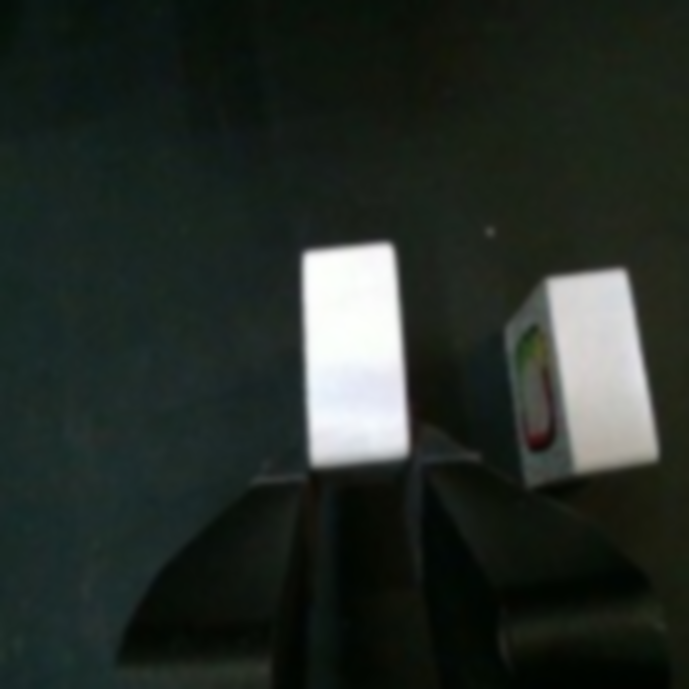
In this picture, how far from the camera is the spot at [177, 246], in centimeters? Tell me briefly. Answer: Roughly 18.9 centimetres from the viewpoint.
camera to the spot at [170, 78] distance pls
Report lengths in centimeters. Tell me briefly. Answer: Looks like 19.8 centimetres.
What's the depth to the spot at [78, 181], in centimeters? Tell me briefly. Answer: Roughly 19.2 centimetres from the viewpoint.
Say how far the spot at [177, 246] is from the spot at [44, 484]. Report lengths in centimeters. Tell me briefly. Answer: Just about 6.7 centimetres.
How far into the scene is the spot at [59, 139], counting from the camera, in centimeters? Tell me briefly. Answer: Approximately 19.5 centimetres.
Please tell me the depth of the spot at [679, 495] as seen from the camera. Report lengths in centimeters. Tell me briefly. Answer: It's roughly 17.7 centimetres from the lens.
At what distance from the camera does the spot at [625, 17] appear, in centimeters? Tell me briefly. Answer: It's roughly 20.3 centimetres from the lens.
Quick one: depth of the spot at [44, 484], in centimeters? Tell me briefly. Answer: I'd estimate 17.7 centimetres.
